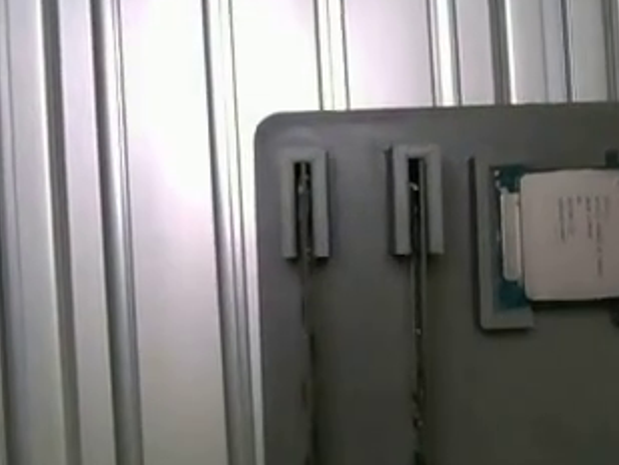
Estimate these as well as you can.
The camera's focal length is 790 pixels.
**What's the depth of point (x=125, y=63) in this frame? (in millimetres) Tell me briefly.**
Estimated at 278 mm.

**What is the depth value of point (x=135, y=353)? (in millimetres) Tell me briefly.**
Maybe 278 mm.

**Where along the depth axis is point (x=263, y=69), counting from the camera? (in millimetres) Answer in a sentence.**
It's about 277 mm away.

